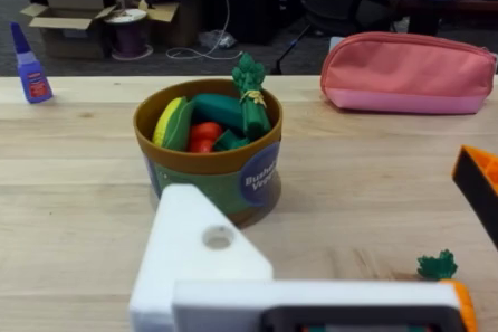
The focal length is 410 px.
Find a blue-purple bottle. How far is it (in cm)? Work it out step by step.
Pixel: (29, 66)
Edge pixels: (18, 25), (40, 101)
Size in pixels = sqrt((40 - 18)^2 + (101 - 25)^2) = 79 px
True size ≈ 10.9 cm
Distance from the camera = focal length * true size / size in pixels = 410 * 10.9 / 79 = 56.6 cm
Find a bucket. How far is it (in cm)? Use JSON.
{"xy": [212, 158], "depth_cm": 33.7}
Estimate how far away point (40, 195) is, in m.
0.433
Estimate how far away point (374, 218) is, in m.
0.401
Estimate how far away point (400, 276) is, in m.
0.344
